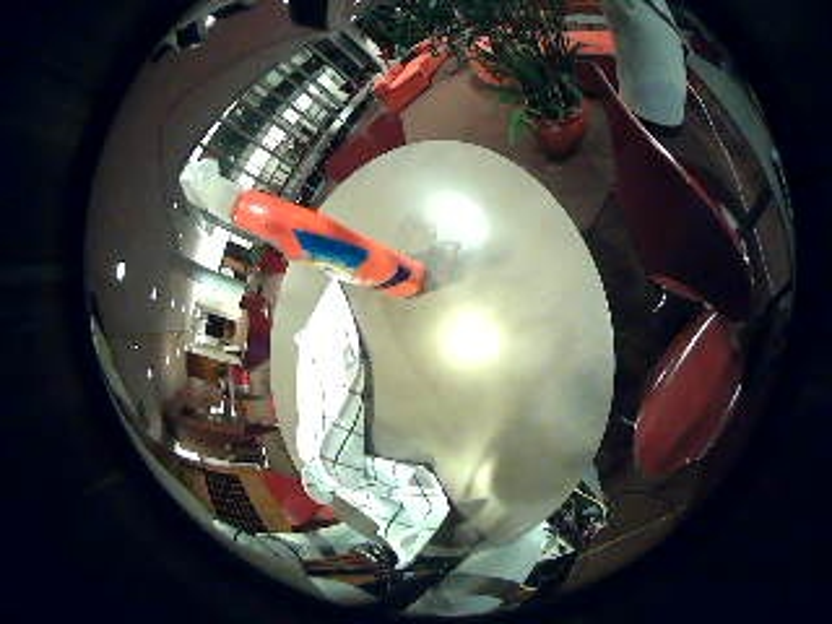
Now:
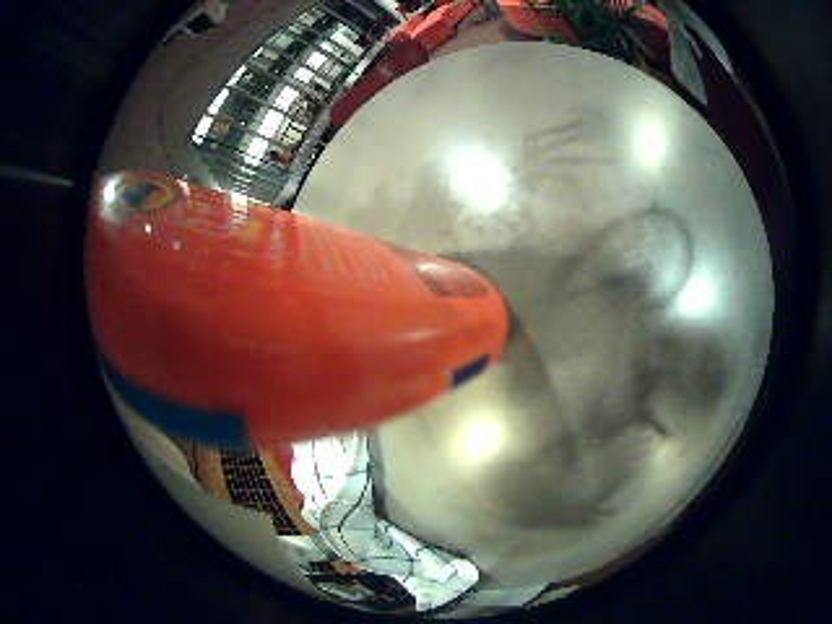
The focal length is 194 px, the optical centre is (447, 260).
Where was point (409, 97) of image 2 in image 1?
[389, 173]
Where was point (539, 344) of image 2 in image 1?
[439, 283]
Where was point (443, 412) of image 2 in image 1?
[405, 326]
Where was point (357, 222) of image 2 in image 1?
hidden
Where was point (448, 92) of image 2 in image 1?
[410, 175]
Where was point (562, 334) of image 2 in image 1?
[446, 277]
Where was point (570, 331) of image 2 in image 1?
[449, 275]
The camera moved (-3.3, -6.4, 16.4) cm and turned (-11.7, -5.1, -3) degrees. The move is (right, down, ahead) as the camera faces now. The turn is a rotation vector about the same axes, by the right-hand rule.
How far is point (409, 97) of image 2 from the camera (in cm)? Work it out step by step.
Same point in image 1: (389, 173)
Lens distortion: too large to triangulate
Depth ≈ 22.4 cm
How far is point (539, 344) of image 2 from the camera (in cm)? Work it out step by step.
Same point in image 1: (439, 283)
Lens distortion: too large to triangulate
Depth ≈ 8.7 cm
